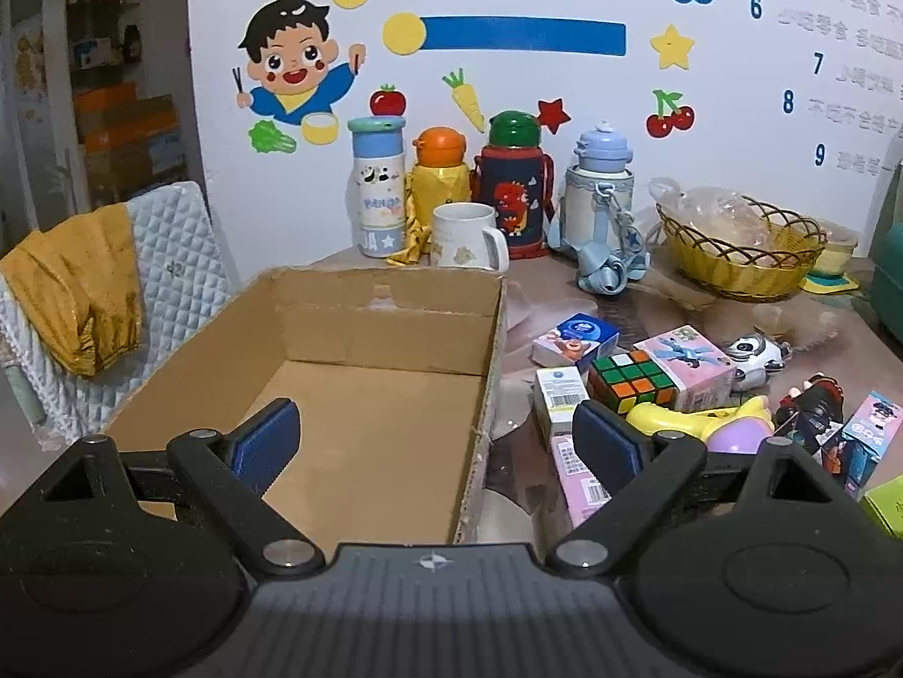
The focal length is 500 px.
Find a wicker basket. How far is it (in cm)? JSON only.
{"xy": [722, 267], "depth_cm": 53.4}
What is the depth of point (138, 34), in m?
2.42
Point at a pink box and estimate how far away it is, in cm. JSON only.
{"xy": [703, 376], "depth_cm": 35.2}
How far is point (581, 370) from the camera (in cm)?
43.1
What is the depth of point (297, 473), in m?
0.34
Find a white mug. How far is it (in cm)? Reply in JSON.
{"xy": [468, 239], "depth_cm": 60.6}
